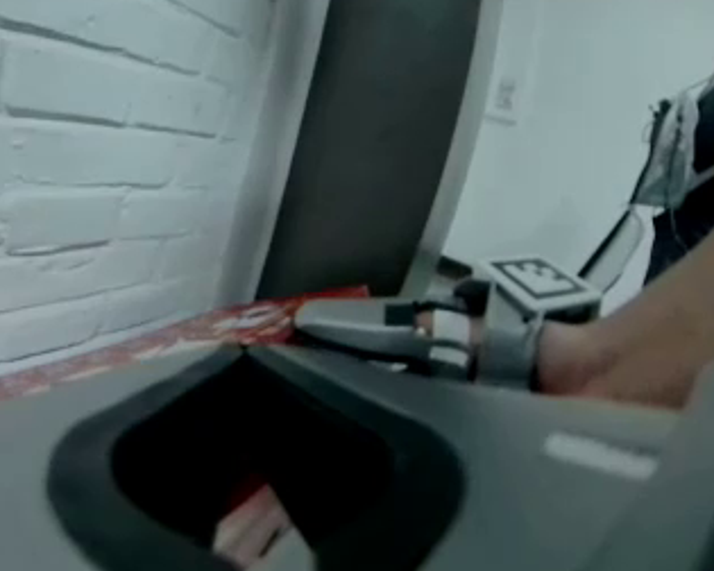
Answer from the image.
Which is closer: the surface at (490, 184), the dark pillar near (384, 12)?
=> the dark pillar near (384, 12)
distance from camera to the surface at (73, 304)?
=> approx. 27.5 cm
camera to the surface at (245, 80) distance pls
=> approx. 34.6 cm
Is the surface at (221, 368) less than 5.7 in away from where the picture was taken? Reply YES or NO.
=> YES
